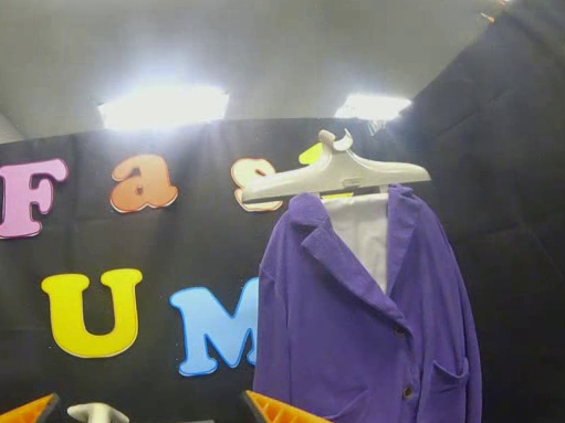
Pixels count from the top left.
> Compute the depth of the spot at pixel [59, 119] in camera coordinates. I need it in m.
2.380 m
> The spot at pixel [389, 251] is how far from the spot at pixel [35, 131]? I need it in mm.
2900 mm
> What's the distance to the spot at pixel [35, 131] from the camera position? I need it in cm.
238.3 cm
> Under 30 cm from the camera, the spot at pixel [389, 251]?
no
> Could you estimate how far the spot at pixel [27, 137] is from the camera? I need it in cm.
238.7 cm
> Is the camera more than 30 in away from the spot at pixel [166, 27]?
yes
